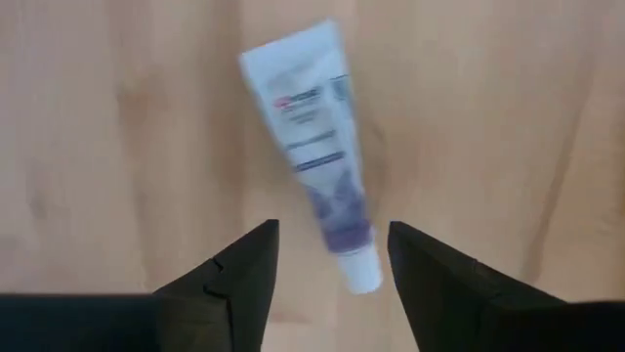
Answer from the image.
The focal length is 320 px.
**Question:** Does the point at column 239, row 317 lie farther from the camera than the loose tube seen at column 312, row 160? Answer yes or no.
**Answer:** No.

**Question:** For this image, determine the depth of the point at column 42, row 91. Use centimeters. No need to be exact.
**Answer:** The depth is 13 cm.

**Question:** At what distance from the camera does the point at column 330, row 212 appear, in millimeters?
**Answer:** About 118 mm.

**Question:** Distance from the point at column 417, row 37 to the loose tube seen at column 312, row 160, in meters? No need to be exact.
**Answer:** ~0.06 m

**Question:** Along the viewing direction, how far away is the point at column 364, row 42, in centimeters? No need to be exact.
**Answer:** Approximately 12 cm.

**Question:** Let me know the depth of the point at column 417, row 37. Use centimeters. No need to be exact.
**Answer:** Depth: 12 cm.

